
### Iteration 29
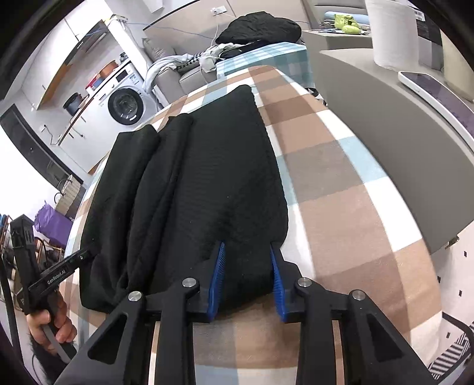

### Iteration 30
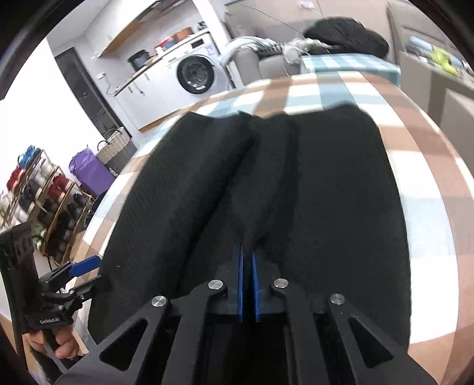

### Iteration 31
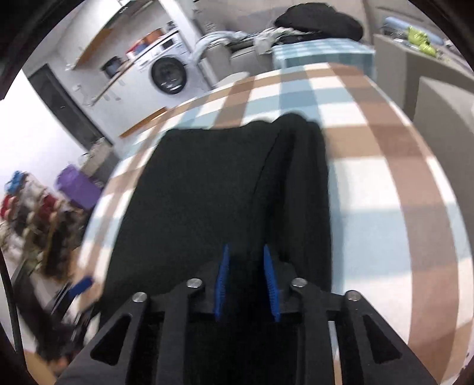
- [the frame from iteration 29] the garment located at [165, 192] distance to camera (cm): 19.9
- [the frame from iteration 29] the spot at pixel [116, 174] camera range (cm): 27.2
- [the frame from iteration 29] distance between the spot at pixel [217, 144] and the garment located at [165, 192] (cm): 8.6
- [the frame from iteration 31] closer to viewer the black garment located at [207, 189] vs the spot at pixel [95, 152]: black garment located at [207, 189]
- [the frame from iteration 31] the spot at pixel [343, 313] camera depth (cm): 5.9
